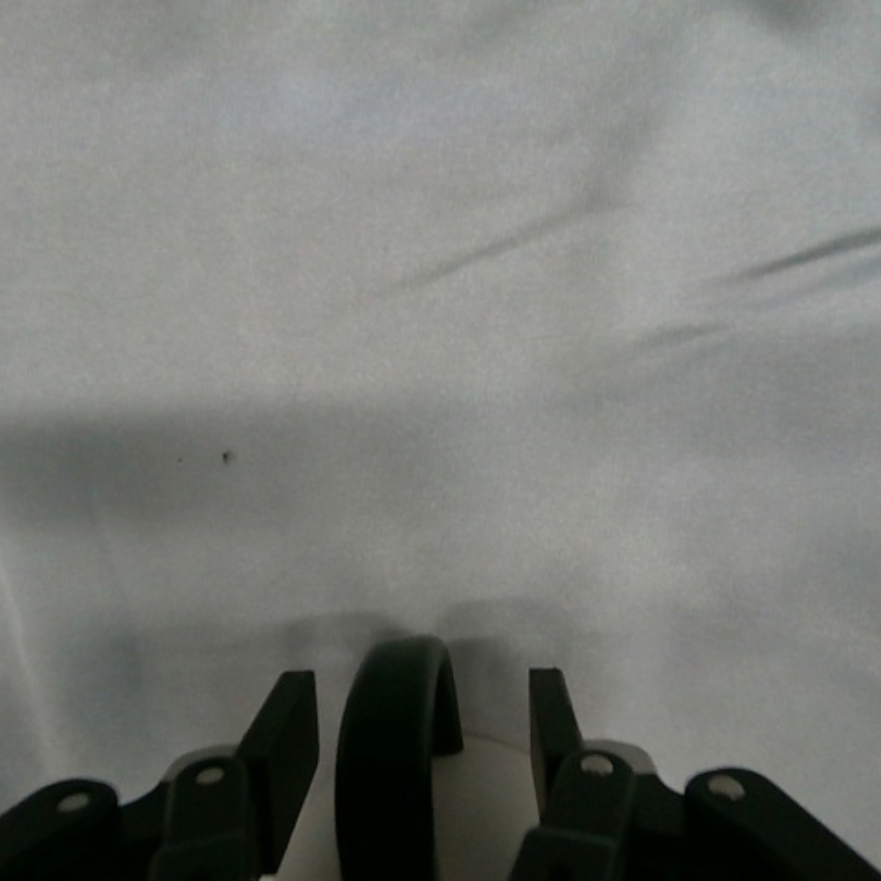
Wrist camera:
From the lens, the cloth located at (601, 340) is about eighteen centimetres away.
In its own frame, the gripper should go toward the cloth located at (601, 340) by four centimetres right and eight centimetres up.
